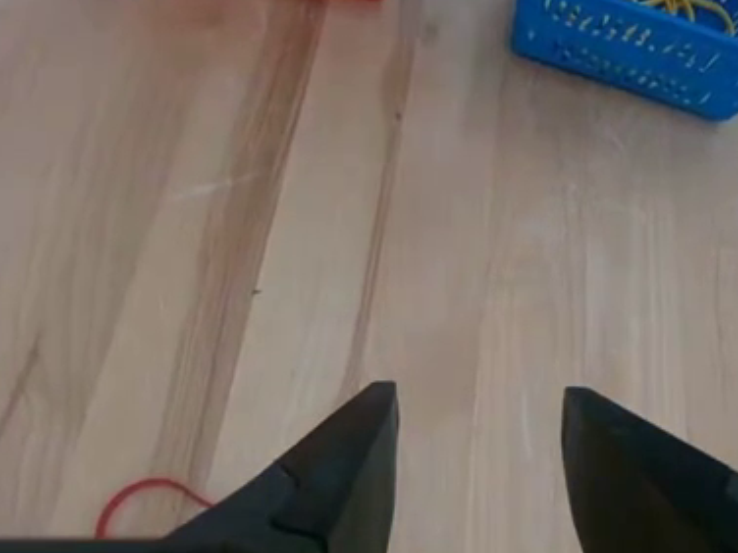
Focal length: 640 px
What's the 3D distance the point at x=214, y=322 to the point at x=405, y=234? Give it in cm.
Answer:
8.8cm
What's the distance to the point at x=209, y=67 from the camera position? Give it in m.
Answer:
0.304m
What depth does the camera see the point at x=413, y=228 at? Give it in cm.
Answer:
28.1cm
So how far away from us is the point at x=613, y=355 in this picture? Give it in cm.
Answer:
26.7cm
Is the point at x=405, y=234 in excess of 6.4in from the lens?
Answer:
yes
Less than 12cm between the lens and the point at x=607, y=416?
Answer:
yes
